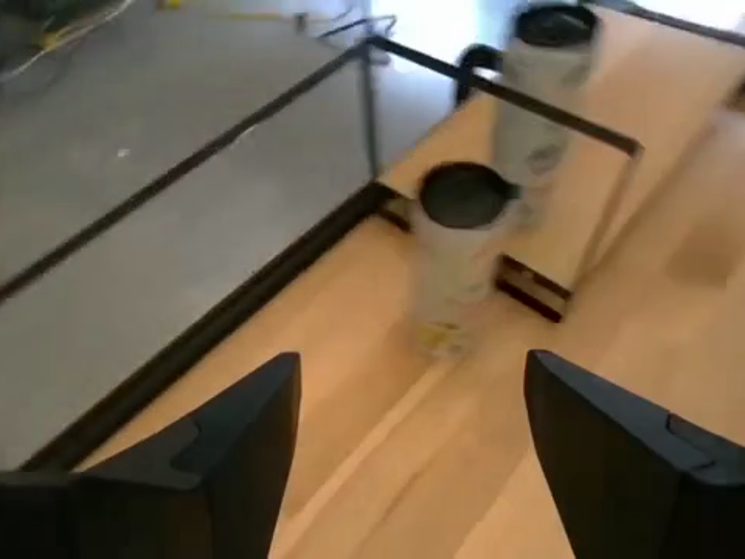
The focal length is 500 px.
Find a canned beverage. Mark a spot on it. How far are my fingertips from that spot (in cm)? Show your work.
Where the fingertips would meet: pixel (404, 372), depth ≈ 11.0 cm
Canned beverage: pixel (466, 194), depth ≈ 28.5 cm
Forward = object depth - fingertip depth = 28.5 - 11.0 = 17.5 cm
Right of the fingertips ≈ 5.1 cm
Down from the fingertips ≈ -7.0 cm
Total distance = √(forward² + right² + down²) = √(17.5² + 5.1² + (-7.0)²) = 19.5 cm
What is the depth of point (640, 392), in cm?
36.6
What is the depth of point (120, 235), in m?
1.707
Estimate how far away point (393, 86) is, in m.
2.154
